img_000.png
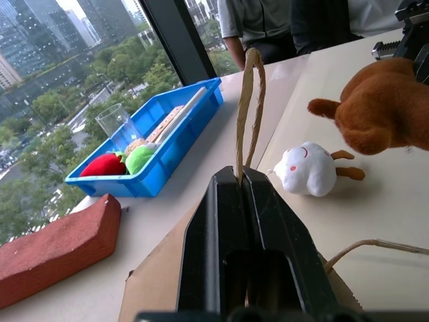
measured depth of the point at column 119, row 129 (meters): 0.58
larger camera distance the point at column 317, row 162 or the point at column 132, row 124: point at column 132, row 124
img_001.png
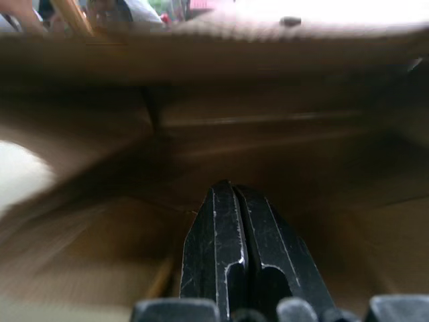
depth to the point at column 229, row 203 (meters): 0.07
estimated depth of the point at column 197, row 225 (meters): 0.07
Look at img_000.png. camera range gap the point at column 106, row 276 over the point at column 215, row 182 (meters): 0.29
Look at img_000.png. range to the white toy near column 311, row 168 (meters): 0.29
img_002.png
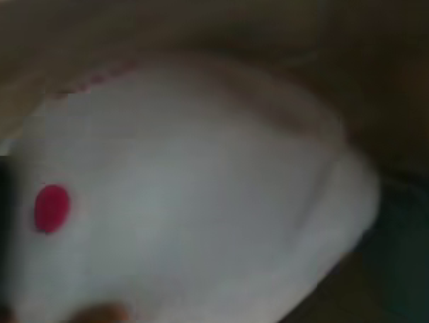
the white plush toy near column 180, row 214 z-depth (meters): 0.08
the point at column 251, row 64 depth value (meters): 0.10
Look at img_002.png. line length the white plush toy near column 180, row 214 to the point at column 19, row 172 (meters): 0.03
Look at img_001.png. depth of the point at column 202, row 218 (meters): 0.07
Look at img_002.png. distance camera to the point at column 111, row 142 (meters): 0.09
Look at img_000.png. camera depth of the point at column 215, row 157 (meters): 0.48
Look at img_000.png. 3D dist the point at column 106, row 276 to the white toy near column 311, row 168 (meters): 0.31
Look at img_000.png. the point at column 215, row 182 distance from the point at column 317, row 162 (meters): 0.24
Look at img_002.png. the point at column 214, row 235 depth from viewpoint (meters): 0.08
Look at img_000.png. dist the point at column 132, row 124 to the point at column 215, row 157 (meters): 0.23
